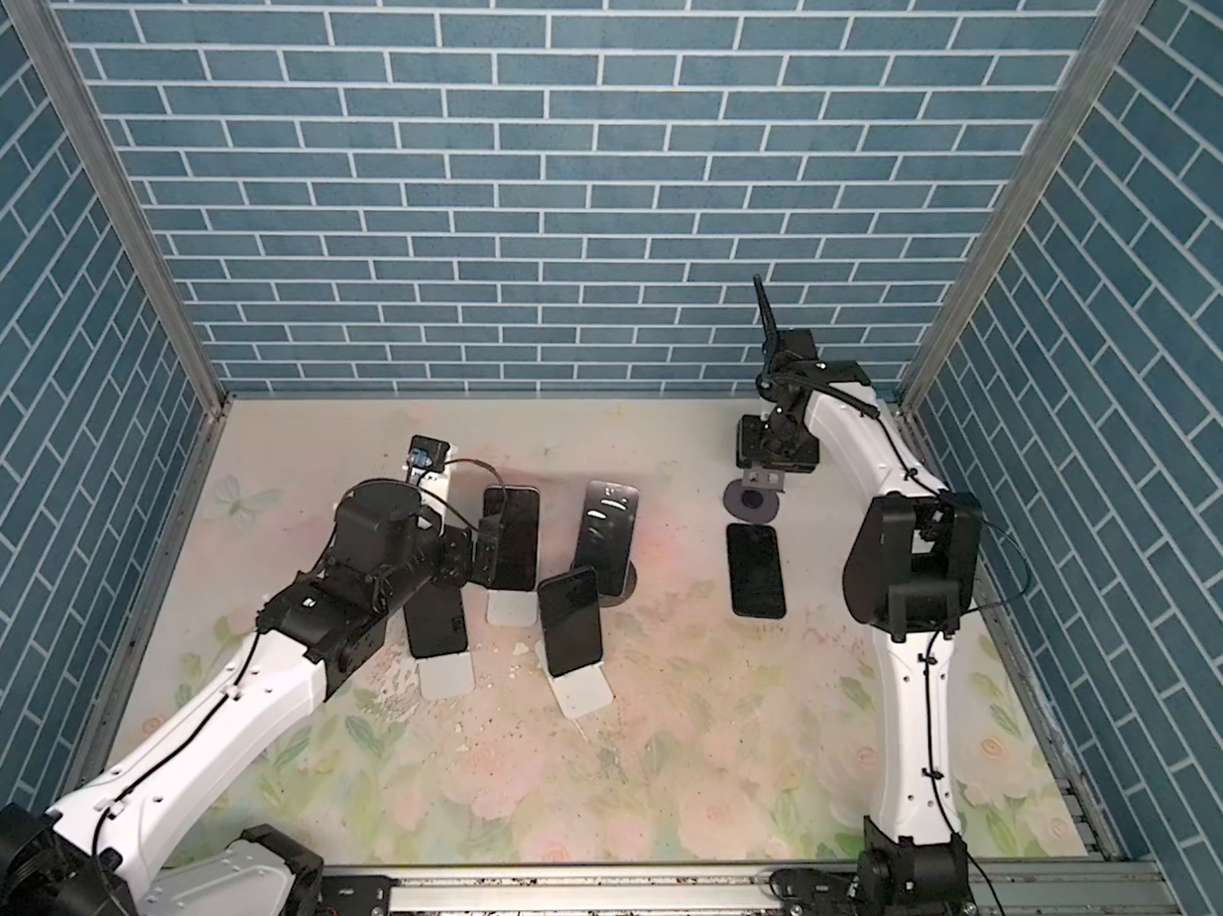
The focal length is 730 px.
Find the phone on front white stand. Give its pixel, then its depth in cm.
(573, 650), 88.6 cm
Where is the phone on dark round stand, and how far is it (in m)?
(608, 530), 0.952 m
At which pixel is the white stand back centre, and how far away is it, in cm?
(515, 608), 97.8 cm
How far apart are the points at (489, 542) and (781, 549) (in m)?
0.51
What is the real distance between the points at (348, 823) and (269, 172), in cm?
81.9
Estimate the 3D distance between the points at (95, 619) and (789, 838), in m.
0.89
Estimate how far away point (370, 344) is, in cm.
120.3
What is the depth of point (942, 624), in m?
0.65
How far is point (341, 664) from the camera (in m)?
0.57
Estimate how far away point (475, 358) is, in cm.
122.7
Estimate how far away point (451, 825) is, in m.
0.81
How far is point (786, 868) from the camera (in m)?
0.78
